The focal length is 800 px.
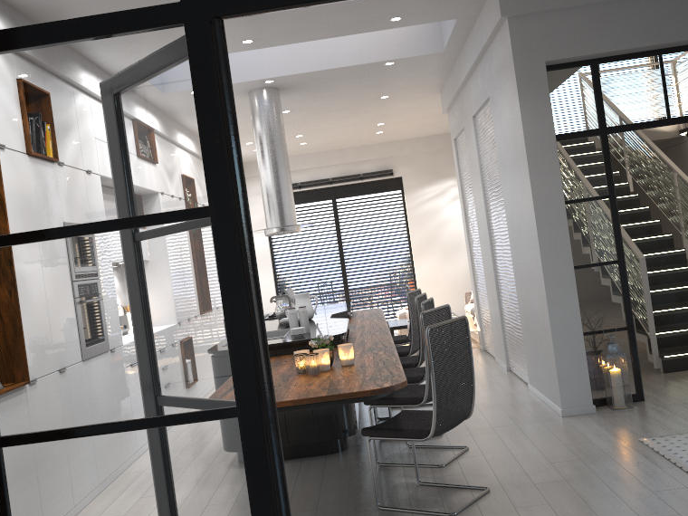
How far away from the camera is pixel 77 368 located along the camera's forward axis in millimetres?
2044

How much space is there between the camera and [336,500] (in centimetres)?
482

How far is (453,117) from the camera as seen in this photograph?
9.89 m

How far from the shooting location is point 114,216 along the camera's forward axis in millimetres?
2037

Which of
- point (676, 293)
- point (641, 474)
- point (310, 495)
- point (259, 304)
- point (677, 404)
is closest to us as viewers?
point (259, 304)

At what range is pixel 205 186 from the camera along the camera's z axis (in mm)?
2031

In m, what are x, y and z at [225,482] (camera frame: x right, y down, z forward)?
(-0.30, 0.57, 2.04)

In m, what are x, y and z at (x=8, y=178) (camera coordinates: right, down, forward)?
(-0.87, -0.20, 2.04)

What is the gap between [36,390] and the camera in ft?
6.72

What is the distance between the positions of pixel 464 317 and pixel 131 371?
2.84 meters

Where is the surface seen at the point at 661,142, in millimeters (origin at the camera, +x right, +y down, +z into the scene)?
(4844, -1765, 12401)

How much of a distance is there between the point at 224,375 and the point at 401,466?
3.57 meters

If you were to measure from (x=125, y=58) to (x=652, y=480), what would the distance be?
147 inches

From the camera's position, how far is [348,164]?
14.6m

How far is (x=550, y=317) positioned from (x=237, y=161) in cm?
460

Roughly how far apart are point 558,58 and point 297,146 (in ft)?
25.1

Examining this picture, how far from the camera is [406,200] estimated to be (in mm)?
14537

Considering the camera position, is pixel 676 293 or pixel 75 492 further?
pixel 676 293

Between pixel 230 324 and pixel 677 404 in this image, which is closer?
pixel 230 324

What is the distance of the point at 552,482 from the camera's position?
183 inches

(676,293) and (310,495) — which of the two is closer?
(310,495)

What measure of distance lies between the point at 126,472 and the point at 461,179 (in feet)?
28.0

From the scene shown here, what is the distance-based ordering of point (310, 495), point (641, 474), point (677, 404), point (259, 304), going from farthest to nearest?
point (677, 404)
point (310, 495)
point (641, 474)
point (259, 304)
